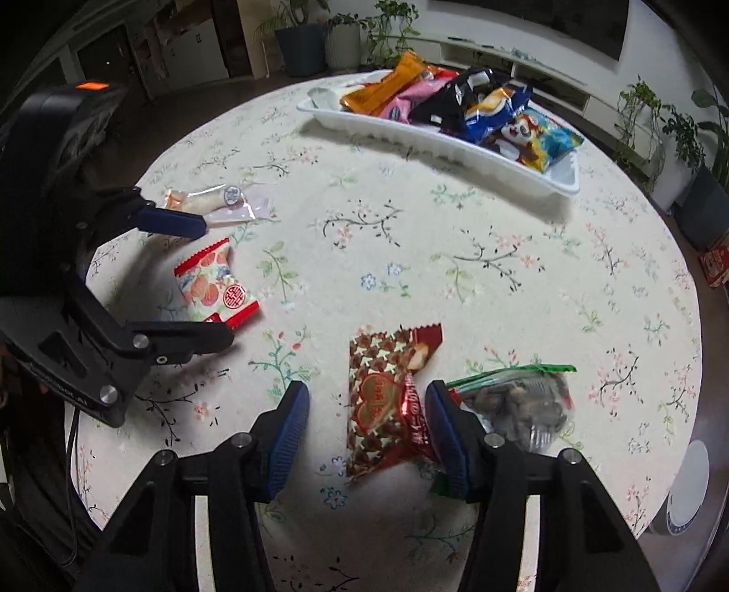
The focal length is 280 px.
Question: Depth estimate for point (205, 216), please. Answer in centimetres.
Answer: 18.8 cm

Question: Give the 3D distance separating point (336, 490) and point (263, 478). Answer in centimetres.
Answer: 5.2 cm

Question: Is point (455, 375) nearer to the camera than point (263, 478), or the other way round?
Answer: point (263, 478)

